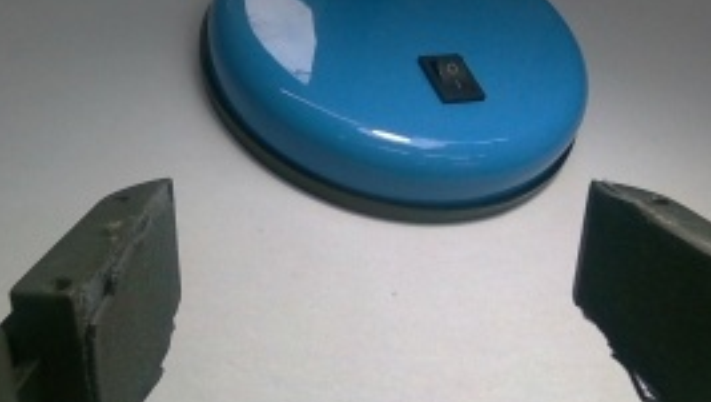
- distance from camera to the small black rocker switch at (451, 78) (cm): 18.6
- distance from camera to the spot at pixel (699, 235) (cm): 8.0
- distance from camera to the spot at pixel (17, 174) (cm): 15.7
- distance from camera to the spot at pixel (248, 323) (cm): 14.7
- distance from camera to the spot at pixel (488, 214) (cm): 18.9
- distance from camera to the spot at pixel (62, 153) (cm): 16.5
